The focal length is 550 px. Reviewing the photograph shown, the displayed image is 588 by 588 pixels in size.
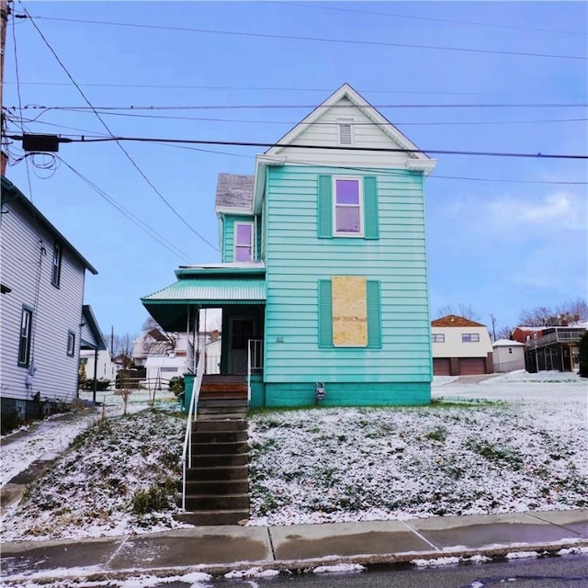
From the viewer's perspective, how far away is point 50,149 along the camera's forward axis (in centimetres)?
909

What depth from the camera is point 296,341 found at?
13539 mm

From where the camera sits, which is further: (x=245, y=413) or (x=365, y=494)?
(x=245, y=413)

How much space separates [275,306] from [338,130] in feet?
16.3

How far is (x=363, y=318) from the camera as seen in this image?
13.8 meters

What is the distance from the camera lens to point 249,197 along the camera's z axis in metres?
19.7

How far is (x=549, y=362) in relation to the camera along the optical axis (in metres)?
40.2

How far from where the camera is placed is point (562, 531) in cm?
669

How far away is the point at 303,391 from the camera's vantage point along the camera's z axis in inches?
527

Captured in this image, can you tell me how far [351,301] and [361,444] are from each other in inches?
197

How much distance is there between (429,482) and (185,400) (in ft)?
22.4

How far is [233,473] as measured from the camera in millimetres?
8344

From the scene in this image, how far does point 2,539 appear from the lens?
266 inches

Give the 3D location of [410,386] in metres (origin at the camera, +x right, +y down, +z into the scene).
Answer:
(2.87, 2.28, 13.70)

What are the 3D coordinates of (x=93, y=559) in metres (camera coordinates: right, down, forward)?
(-2.14, 2.83, 5.91)

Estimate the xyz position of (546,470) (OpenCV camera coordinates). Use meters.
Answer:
(4.00, 2.80, 8.80)

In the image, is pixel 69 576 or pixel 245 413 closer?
pixel 69 576

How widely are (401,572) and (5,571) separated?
398cm

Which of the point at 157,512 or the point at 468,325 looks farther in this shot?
the point at 468,325

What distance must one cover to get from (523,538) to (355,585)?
2410mm

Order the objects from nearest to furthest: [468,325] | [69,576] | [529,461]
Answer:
[69,576] < [529,461] < [468,325]

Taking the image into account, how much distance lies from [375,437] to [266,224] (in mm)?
6659

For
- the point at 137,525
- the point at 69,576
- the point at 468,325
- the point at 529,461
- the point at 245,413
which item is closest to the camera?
the point at 69,576
